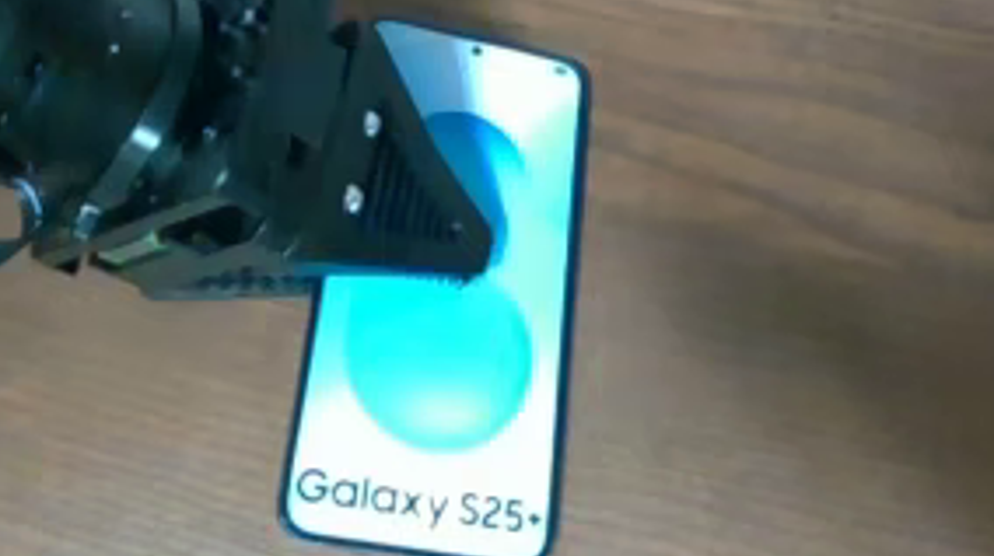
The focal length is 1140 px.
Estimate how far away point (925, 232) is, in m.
0.35
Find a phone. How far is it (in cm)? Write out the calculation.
Pixel: (432, 393)
Opposite edges: (413, 551), (491, 43)
Span in pixels = sqrt((491 - 413)^2 + (551 - 43)^2) = 514 px
True span: about 15.6 cm
Distance from the camera = focal length * true span / span in pixels = 1140 * 15.6 / 514 = 34.6 cm
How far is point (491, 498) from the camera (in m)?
0.31
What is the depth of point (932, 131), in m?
0.36
